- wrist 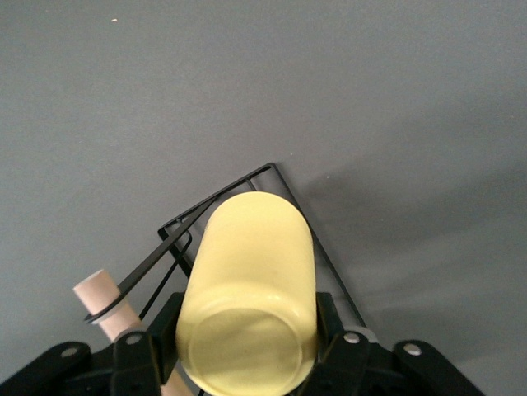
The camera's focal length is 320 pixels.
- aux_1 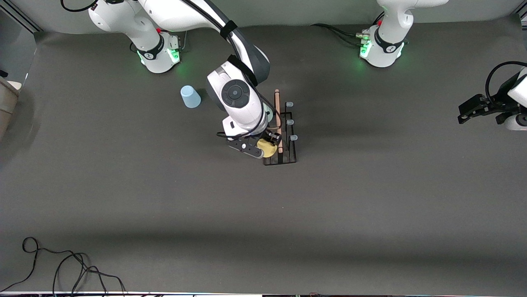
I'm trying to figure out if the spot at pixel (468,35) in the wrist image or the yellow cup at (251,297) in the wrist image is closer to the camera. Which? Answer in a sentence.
Comparing the spot at pixel (468,35) in the wrist image and the yellow cup at (251,297) in the wrist image, the smaller distance from the camera belongs to the yellow cup at (251,297) in the wrist image.
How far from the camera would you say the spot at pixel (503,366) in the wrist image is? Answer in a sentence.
Relative to the camera, the spot at pixel (503,366) in the wrist image sits at a depth of 31.6 cm.
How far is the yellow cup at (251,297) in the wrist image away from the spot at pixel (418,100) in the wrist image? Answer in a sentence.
The distance of the yellow cup at (251,297) in the wrist image from the spot at pixel (418,100) in the wrist image is about 22.8 cm.
